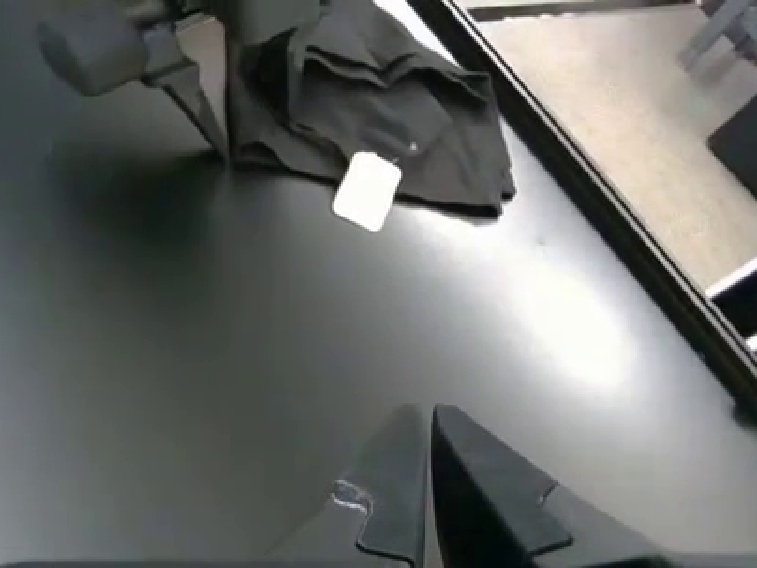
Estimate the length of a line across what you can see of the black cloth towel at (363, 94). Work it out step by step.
True size ≈ 21.8 cm
Endpoints: (230, 66), (500, 124)
Size in pixels = sqrt((500 - 230)^2 + (124 - 66)^2) = 276 px
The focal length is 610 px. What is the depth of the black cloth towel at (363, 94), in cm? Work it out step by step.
Distance = focal length * true size / size in pixels = 610 * 21.8 / 276 = 48.2 cm
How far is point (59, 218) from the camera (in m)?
0.330
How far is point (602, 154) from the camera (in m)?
2.145
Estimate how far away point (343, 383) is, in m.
0.348
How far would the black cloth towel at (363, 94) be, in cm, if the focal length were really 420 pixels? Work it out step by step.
Distance = focal length * true size / size in pixels = 420 * 21.8 / 276 = 33.2 cm
